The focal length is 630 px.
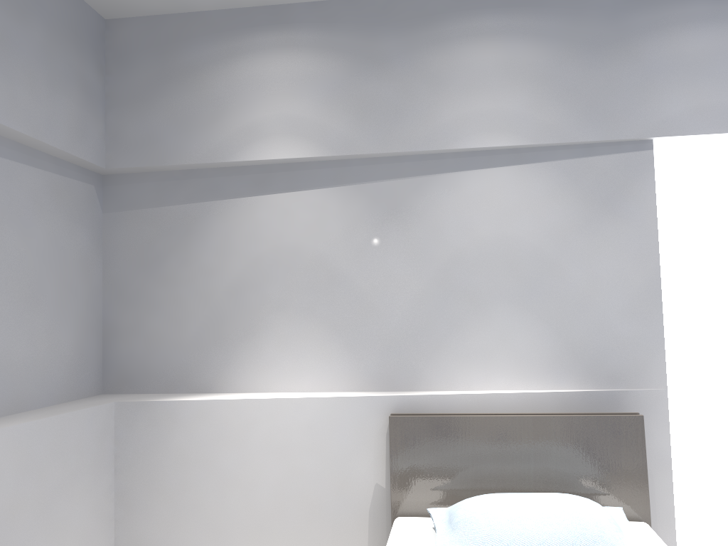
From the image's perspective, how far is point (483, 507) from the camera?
221cm

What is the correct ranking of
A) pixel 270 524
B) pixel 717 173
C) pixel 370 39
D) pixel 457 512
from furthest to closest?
pixel 717 173, pixel 370 39, pixel 270 524, pixel 457 512

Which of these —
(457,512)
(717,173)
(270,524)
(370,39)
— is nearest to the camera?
(457,512)

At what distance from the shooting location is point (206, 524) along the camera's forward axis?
2.76 m

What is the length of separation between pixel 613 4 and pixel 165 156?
86.1 inches

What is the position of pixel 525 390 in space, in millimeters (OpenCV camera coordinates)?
(718, 524, 2810)

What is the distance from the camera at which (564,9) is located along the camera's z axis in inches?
112

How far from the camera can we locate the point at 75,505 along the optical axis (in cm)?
252

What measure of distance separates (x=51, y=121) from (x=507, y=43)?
6.63ft

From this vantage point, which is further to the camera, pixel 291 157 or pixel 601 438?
pixel 291 157

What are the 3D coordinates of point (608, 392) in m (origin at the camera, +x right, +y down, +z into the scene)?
(1.06, 0.52, 2.74)

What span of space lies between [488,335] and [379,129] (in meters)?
1.07

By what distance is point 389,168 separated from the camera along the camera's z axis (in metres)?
2.97

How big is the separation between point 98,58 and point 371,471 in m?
2.33

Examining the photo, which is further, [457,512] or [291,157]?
[291,157]

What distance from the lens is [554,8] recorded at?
286 cm

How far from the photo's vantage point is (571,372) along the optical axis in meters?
2.79

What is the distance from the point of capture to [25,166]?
2625 mm

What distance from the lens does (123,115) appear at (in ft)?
10.1

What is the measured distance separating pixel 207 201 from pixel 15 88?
0.95 metres

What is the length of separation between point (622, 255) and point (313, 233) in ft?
4.62

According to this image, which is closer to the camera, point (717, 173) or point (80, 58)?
point (80, 58)

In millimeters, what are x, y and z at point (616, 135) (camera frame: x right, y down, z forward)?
(1116, -609, 2792)
